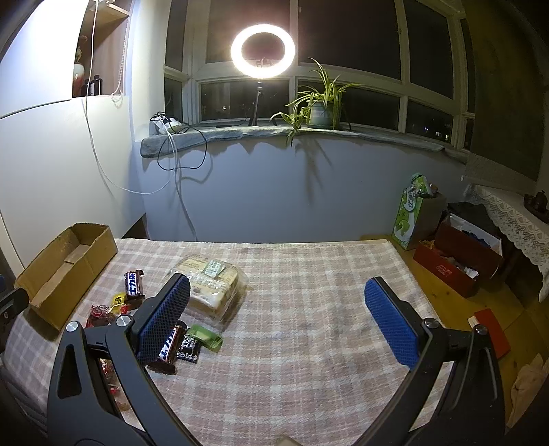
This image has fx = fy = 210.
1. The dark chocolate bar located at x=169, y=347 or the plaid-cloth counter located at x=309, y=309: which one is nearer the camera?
The dark chocolate bar is closest.
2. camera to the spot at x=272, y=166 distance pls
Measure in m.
Around 0.748 m.
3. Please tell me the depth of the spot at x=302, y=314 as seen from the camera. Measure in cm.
Roughly 27.5 cm from the viewpoint.
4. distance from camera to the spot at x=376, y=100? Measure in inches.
Somewhere near 51.0 in.
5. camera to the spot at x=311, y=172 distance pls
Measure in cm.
Maybe 76.0 cm.
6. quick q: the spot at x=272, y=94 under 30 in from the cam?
no
